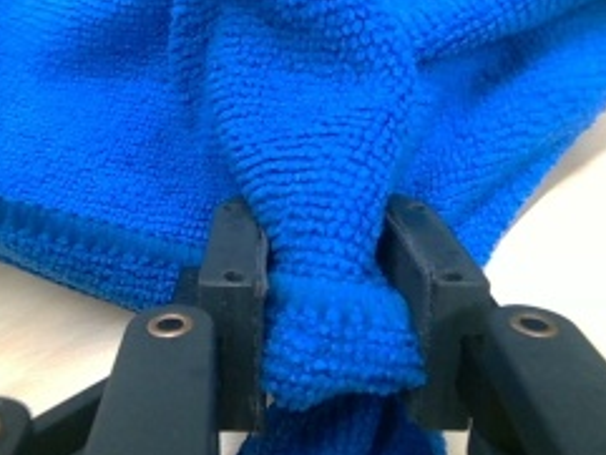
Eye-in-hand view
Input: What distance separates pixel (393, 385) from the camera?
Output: ~3.1 inches.
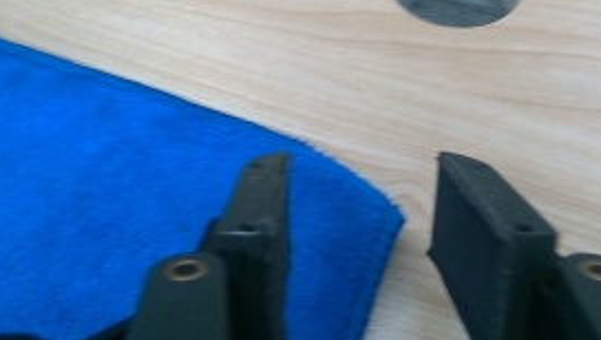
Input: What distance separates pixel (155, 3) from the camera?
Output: ~7.2 inches.
